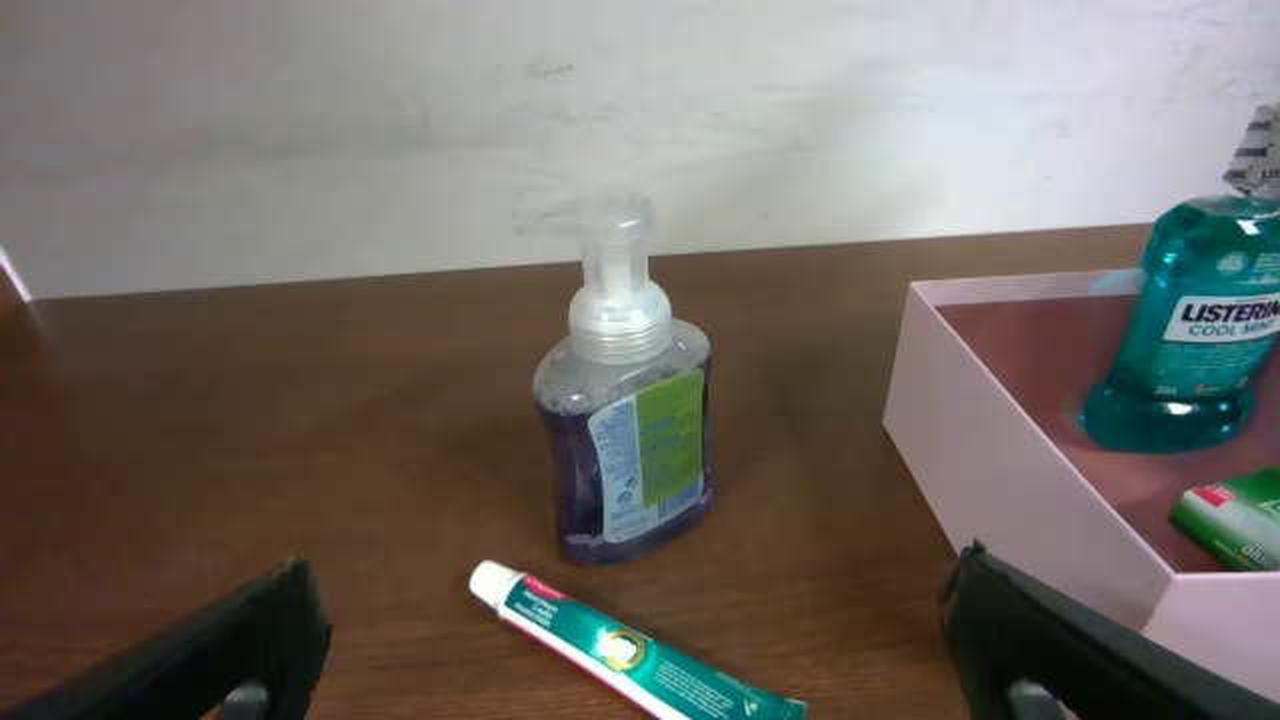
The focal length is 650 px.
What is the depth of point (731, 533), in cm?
32.0
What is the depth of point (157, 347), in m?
0.514
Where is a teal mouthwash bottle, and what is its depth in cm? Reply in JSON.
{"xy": [1171, 403], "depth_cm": 32.8}
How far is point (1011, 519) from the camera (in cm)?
25.1
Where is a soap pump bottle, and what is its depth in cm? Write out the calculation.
Location: (625, 373)
Opposite edges: (535, 387), (708, 368)
Size in pixels = √((708 - 535)² + (387 - 368)²) = 174 px
Physical size ≈ 7.2 cm
Distance from the camera = focal length · physical size / size in pixels = 650 · 7.2 / 174 = 26.9 cm
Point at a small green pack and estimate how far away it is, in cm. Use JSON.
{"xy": [1229, 511], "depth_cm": 27.9}
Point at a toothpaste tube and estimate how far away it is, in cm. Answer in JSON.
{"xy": [589, 633], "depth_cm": 25.7}
